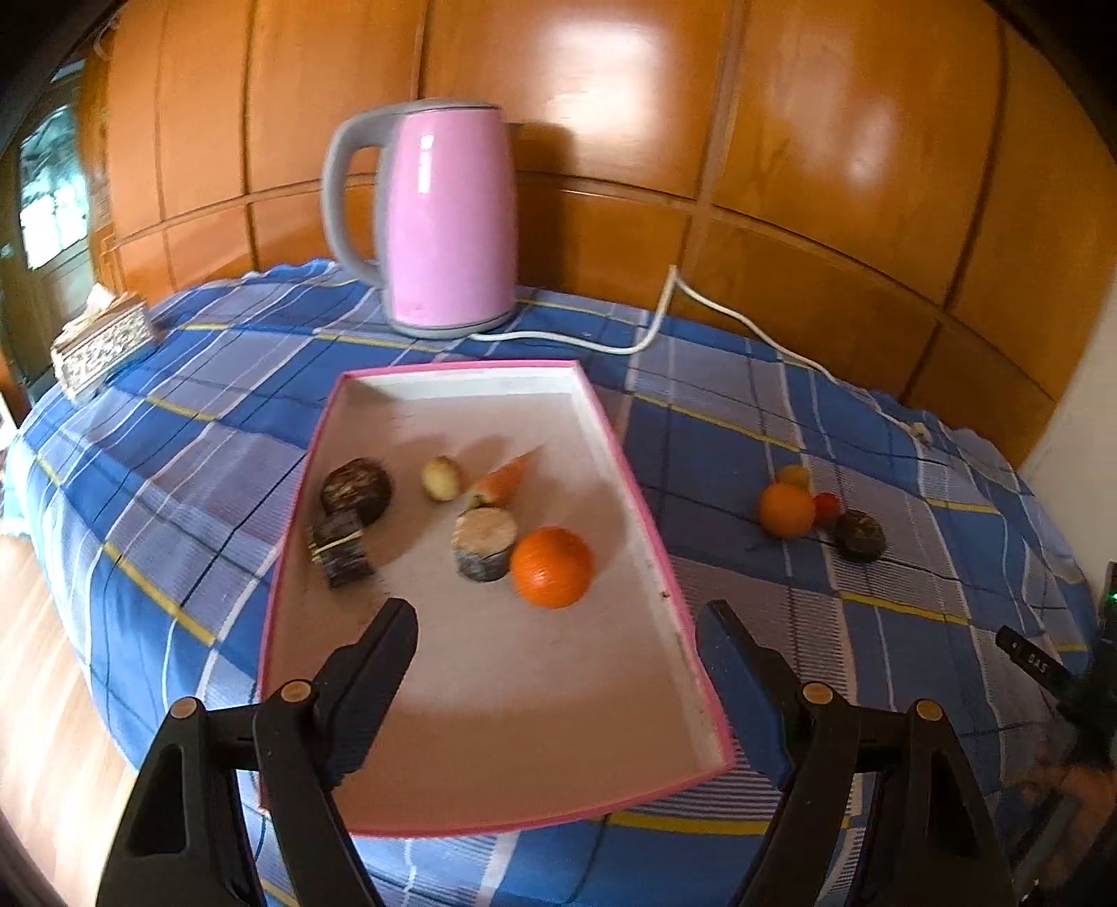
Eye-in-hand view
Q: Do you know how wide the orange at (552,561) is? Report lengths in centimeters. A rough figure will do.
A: I'd say 4 centimeters.
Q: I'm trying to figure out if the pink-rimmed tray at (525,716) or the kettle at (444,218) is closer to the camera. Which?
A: The pink-rimmed tray is in front.
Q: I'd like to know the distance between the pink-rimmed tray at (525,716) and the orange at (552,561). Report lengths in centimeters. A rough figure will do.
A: It's about 7 centimeters.
